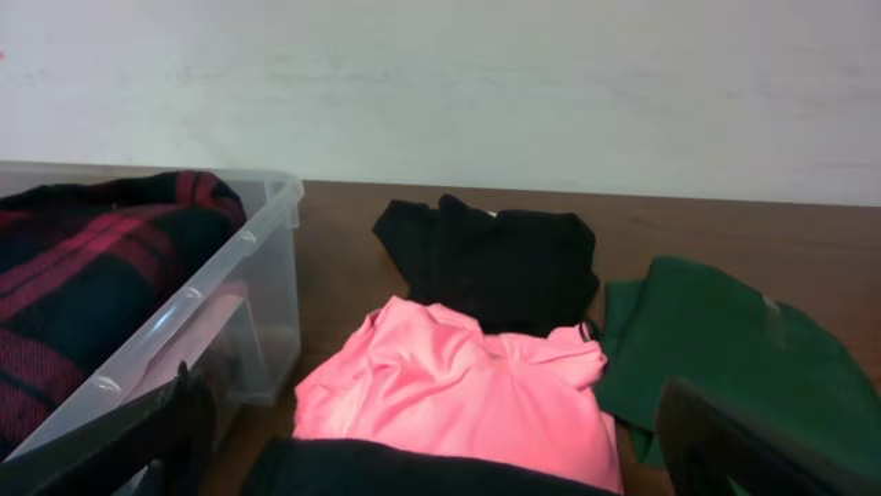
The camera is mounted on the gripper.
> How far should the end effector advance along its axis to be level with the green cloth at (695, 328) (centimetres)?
It's 17.2cm.
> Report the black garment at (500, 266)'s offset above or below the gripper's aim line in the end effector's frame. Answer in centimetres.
You'd move 10.5cm down.
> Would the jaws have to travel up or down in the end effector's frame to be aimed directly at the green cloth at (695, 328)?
In the gripper's own frame, pointing straight at the green cloth at (695, 328) requires the gripper to move down.
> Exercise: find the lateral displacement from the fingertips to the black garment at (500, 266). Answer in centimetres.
Best guess: 5.3cm right.
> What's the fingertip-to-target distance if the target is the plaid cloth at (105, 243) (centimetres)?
20.0cm in a straight line.
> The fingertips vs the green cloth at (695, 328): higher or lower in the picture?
The fingertips are lower in the picture.
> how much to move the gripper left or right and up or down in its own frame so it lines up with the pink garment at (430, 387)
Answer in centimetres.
It's 0.5cm left and 11.9cm down in the gripper's frame.
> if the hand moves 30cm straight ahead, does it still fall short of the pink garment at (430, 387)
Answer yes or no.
no
